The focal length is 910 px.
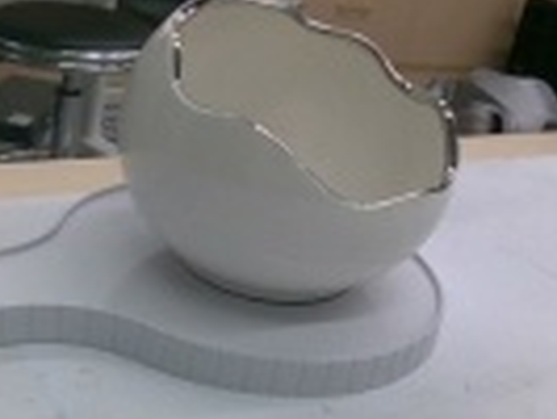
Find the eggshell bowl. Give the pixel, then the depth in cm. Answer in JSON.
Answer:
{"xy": [291, 178], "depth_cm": 30.6}

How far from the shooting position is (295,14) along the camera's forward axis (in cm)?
38.4

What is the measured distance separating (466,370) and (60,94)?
60.25 inches

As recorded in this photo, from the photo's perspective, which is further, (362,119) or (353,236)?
(362,119)

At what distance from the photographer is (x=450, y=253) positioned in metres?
0.492

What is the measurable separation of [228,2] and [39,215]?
0.396 feet

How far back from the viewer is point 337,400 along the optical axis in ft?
1.093

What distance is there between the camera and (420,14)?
3.360m

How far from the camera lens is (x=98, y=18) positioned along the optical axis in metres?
1.842

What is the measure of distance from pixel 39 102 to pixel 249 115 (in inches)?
61.64

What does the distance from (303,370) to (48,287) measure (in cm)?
9.9

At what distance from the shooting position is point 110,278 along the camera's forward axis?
13.75 inches

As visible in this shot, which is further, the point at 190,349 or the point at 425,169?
the point at 425,169

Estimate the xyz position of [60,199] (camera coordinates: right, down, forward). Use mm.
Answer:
(-100, -5, 410)

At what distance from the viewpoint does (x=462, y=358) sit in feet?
1.264

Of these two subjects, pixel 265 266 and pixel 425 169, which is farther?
pixel 425 169

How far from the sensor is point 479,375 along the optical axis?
37.4 centimetres

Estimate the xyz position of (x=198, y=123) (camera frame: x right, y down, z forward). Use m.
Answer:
(-0.028, -0.029, 0.312)
